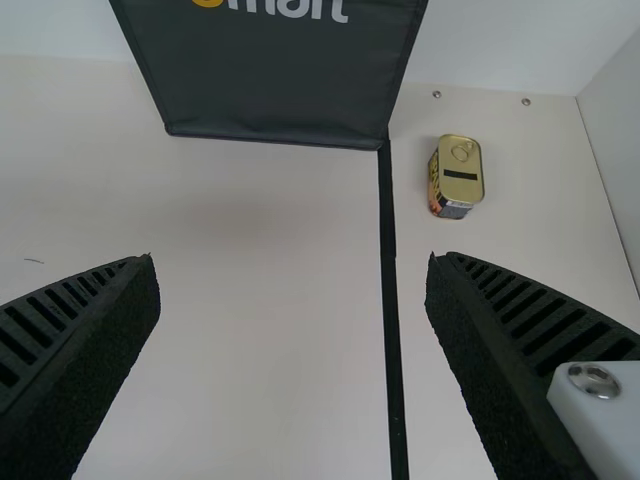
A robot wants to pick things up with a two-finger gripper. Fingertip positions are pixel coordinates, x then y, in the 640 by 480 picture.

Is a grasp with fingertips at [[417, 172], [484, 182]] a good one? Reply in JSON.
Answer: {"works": true}

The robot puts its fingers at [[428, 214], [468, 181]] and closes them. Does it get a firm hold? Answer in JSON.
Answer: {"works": false, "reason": "finger_hits_object"}

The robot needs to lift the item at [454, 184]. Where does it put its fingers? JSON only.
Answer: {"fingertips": [[421, 182], [477, 213]]}

